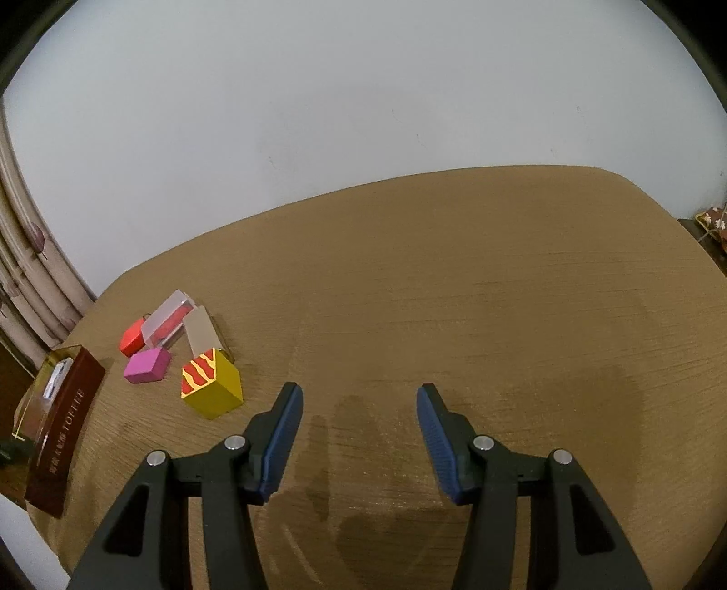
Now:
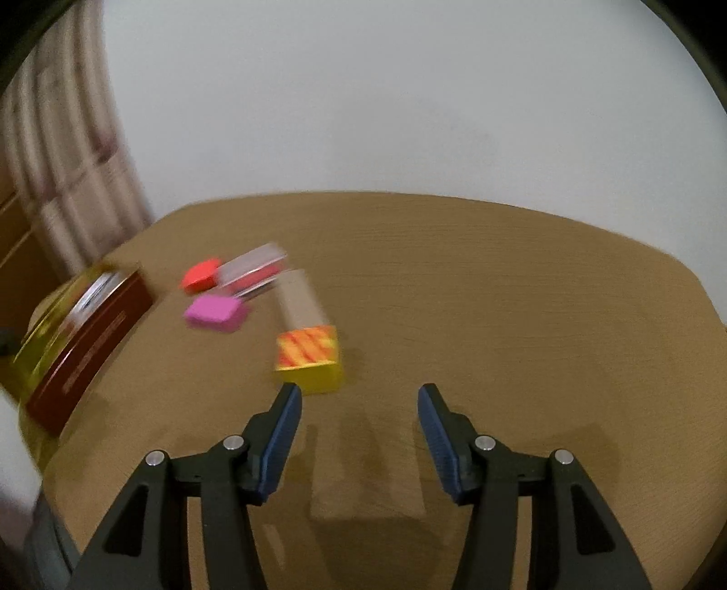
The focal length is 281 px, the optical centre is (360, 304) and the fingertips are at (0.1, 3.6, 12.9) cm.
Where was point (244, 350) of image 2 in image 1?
[171, 391]
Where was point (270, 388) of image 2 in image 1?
[201, 419]
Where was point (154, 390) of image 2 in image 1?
[118, 445]
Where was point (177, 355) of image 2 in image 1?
[128, 412]
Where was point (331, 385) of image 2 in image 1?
[236, 401]
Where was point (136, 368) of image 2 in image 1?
[103, 433]
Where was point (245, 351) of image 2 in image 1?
[172, 392]
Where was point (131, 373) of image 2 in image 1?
[100, 438]
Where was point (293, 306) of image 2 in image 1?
[193, 338]
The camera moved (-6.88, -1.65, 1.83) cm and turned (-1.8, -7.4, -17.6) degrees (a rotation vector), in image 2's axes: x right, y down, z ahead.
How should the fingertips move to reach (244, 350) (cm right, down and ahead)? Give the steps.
In image 1: (171, 391)
Lens distortion: too large to triangulate
Depth: about 21.5 cm
Right of the camera: about -9.6 cm
Down from the camera: about 3.8 cm
From the fingertips = (right, down, depth) - fingertips = (-9.6, 3.8, 21.5) - (0.1, 3.6, 12.9) = (-9.7, 0.2, 8.6) cm
Would closing now pinch that exact spot? no
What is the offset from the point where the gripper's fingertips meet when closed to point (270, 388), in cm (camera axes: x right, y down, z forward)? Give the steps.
In image 1: (201, 419)
Lens distortion: too large to triangulate
Depth: about 18.5 cm
Right of the camera: about -6.4 cm
Down from the camera: about 5.9 cm
From the fingertips = (right, down, depth) - fingertips = (-6.4, 5.9, 18.5) - (0.1, 3.6, 12.9) = (-6.5, 2.3, 5.6) cm
Would closing now pinch that exact spot? no
